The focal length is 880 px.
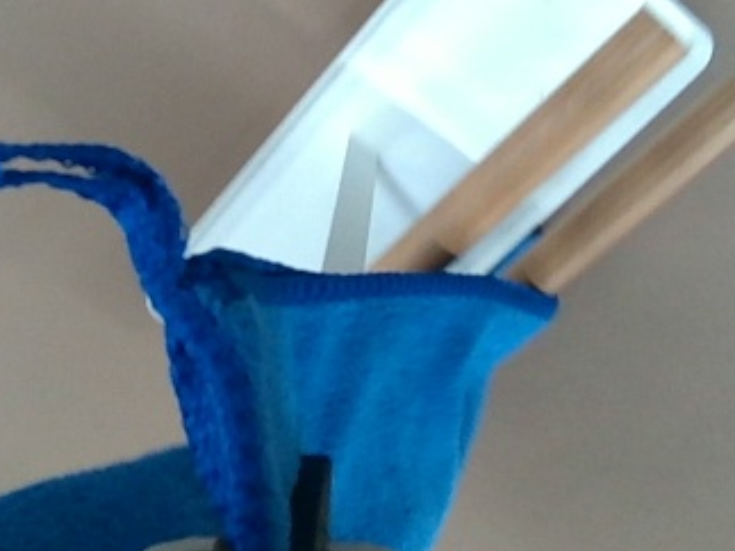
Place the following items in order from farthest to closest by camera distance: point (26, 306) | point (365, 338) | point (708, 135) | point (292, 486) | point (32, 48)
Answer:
point (26, 306) > point (32, 48) > point (708, 135) > point (365, 338) > point (292, 486)

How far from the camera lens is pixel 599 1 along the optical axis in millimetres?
319

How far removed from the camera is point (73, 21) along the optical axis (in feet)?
1.110

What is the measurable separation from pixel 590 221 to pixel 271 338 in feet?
0.410

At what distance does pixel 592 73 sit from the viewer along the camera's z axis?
0.684 ft

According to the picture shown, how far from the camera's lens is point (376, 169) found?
353 mm

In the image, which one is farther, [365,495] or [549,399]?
[549,399]

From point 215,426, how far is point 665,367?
30.9 cm

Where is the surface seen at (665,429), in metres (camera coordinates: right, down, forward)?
(0.139, 0.071, 0.423)

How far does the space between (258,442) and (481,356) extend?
0.125 metres

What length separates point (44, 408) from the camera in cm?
43.6

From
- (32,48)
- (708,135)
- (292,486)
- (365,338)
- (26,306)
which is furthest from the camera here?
(26,306)

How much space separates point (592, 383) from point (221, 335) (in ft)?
0.980

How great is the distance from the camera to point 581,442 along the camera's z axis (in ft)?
1.407

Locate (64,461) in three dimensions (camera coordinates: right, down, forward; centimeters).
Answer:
(-15.4, 9.4, 45.1)

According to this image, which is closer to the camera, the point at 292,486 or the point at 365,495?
the point at 292,486

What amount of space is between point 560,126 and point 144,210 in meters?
0.110

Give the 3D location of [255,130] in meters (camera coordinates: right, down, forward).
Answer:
(-0.046, -0.059, 0.358)

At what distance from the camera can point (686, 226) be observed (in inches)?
14.61

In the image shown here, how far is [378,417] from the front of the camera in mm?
233

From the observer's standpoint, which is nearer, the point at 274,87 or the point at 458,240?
the point at 458,240

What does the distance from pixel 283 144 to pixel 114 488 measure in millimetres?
202

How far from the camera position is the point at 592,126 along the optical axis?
0.213 metres
